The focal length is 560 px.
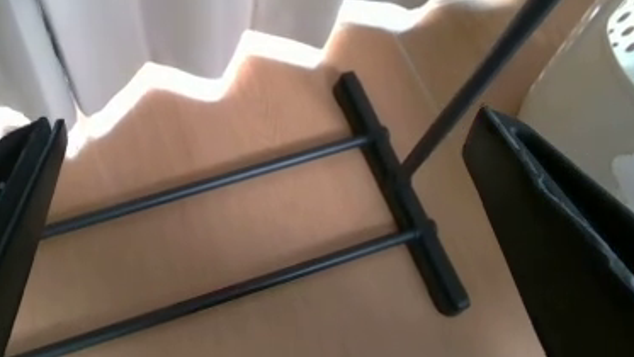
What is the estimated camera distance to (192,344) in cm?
74.8

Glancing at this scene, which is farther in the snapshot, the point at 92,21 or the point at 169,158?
the point at 169,158

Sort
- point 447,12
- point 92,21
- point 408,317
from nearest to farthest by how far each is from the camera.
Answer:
point 92,21 → point 408,317 → point 447,12

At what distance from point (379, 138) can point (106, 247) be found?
452mm

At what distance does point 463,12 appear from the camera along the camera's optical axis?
1.093 metres

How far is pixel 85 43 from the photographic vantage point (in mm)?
696

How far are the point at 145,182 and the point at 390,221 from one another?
37.9 centimetres

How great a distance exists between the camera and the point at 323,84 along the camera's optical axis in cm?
96.8

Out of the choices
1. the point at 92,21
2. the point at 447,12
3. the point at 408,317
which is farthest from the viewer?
the point at 447,12

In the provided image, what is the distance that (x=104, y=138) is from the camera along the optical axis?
33.63 inches

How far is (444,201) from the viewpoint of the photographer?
35.77 inches

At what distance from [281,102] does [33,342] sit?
1.731 feet

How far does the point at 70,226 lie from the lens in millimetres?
768

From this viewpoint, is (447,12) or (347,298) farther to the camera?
(447,12)

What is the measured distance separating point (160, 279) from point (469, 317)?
44.1 cm

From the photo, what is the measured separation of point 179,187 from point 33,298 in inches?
10.30

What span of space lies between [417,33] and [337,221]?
0.413m

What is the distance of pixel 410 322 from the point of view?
2.686ft

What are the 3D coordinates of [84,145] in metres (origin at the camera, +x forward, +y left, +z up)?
(0.842, 0.371, 0.053)

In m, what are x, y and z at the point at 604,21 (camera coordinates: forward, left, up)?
(0.700, -0.328, 0.184)

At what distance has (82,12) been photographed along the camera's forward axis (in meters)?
0.645

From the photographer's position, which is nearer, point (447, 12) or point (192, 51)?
point (192, 51)

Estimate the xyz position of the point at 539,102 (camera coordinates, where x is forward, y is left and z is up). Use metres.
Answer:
(0.888, -0.325, 0.114)
